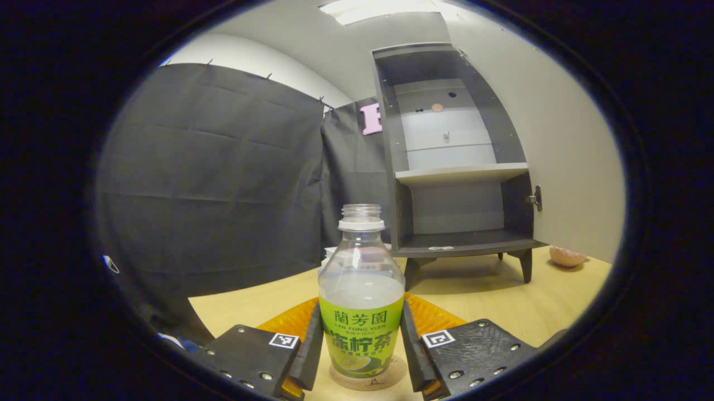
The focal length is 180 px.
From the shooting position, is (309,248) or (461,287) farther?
(309,248)

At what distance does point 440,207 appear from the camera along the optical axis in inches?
25.05

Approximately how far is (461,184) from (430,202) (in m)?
0.149

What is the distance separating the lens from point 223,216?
28.86 inches

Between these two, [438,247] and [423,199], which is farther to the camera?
[423,199]

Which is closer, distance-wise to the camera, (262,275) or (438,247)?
(438,247)

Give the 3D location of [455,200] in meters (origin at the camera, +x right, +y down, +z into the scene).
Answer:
(0.380, -0.010, 0.612)

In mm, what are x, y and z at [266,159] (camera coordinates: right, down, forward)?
(-558, -306, 973)

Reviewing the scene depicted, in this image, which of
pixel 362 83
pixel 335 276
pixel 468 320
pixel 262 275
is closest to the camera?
pixel 335 276

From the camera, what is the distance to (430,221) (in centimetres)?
65.2

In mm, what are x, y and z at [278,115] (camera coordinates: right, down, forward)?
(-563, -715, 1057)

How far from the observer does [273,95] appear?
1.013 metres

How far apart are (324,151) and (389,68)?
2.847ft

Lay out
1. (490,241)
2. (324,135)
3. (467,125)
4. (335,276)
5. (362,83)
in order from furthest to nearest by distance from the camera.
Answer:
(362,83) > (324,135) > (467,125) > (490,241) > (335,276)

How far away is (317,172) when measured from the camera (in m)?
1.265

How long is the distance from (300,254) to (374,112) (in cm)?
132.4

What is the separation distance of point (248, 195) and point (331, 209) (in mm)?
560

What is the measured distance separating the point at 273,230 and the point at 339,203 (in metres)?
0.482

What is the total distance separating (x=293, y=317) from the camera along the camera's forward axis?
0.094 meters

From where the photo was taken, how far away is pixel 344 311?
9.2cm

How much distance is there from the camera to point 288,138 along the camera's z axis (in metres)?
1.117

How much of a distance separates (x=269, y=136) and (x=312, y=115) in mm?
552

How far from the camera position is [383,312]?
0.302ft
